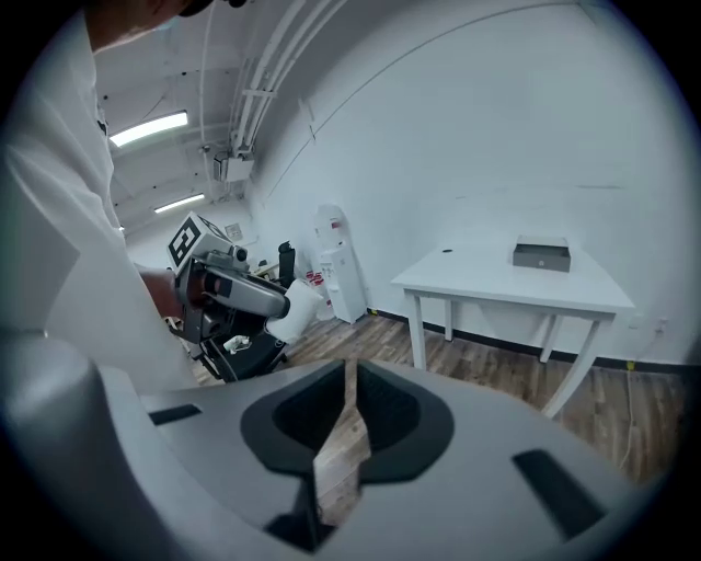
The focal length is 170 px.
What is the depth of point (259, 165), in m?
2.63
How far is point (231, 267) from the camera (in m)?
0.20
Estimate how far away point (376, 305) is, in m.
1.83
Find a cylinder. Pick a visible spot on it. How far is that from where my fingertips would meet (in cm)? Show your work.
Where the fingertips would meet: pixel (340, 356), depth ~ 10.7 cm
Cylinder: pixel (294, 310), depth ~ 17.1 cm
Forward = object depth - fingertip depth = 17.1 - 10.7 = 6.4 cm
Right of the fingertips ~ -5.4 cm
Down from the fingertips ~ -1.9 cm
Distance = sqrt(forward**2 + right**2 + down**2) = sqrt(6.4**2 + (-5.4)**2 + (-1.9)**2) = 8.6 cm
